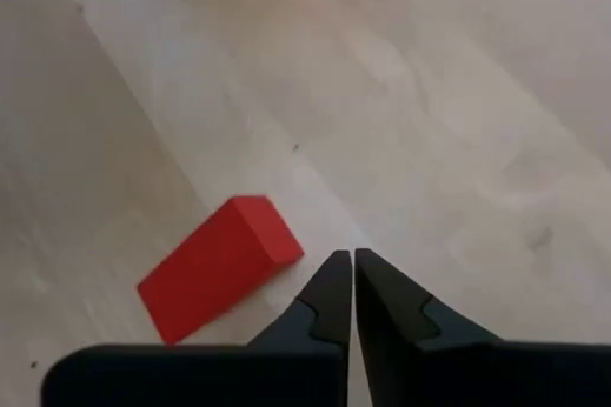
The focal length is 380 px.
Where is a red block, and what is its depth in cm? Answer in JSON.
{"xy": [243, 247], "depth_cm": 13.5}
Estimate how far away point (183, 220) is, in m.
0.161
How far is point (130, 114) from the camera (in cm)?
17.7
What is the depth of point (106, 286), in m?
0.156
